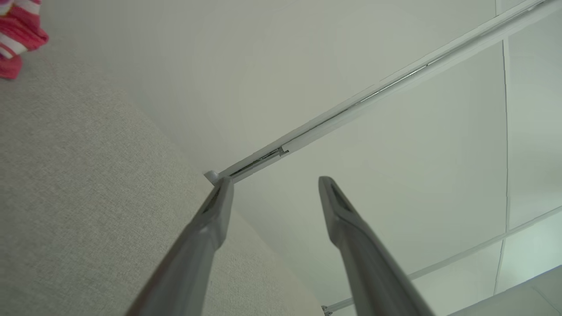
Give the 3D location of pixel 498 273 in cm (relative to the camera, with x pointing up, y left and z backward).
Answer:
(-64.0, -131.7, -122.6)

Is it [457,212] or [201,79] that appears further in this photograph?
[457,212]

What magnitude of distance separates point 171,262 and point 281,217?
84.8cm

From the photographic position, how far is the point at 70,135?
21.3 cm

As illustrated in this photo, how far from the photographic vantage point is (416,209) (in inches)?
36.90

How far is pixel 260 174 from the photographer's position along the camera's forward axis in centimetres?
78.8

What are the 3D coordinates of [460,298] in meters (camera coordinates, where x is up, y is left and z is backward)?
(-0.836, -1.147, -1.312)

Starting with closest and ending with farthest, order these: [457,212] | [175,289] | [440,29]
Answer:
[175,289], [440,29], [457,212]

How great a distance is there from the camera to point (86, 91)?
0.267 meters

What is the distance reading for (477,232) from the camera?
3.449 ft

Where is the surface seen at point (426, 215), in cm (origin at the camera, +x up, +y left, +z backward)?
(-21.5, -66.1, -96.1)

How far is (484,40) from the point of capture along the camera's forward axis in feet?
2.063

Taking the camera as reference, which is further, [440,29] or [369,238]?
[440,29]

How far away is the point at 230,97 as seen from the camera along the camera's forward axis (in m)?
0.658

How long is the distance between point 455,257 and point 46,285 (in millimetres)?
1519

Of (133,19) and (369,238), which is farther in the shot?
(133,19)

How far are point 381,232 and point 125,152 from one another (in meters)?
1.018

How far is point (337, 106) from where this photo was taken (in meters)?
0.705

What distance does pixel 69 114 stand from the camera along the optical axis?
22.3 centimetres

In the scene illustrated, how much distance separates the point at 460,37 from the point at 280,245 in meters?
0.993

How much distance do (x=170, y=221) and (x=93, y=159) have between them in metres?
0.111

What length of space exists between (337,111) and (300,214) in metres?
0.437

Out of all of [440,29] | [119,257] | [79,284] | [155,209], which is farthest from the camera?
[440,29]
